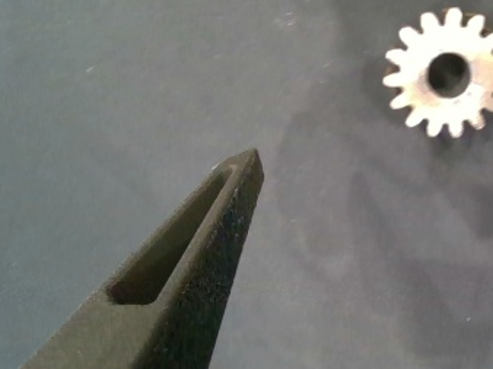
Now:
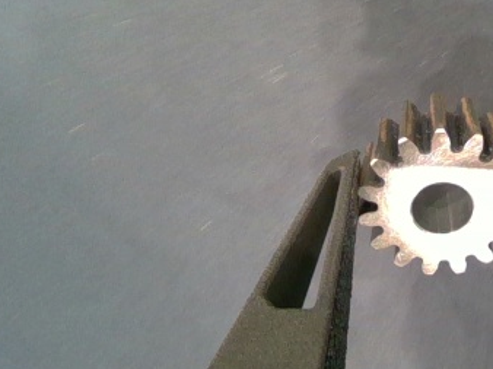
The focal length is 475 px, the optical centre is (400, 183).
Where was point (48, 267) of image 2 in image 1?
[57, 209]
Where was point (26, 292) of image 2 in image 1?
[33, 235]
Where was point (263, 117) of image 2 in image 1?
[275, 60]
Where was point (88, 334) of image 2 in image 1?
[93, 277]
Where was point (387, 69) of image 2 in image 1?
[392, 16]
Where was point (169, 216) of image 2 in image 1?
[180, 157]
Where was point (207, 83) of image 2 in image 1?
[223, 27]
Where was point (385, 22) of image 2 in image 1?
out of view
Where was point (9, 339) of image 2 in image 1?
[12, 283]
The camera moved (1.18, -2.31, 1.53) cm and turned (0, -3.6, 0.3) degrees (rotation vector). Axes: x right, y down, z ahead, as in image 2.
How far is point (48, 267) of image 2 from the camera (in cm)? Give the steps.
Same point in image 1: (57, 209)
Lens distortion: too large to triangulate
Depth by eye ≈ 19.6 cm
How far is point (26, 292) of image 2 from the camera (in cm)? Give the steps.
Same point in image 1: (33, 235)
Lens distortion: too large to triangulate
Depth by eye ≈ 20.1 cm
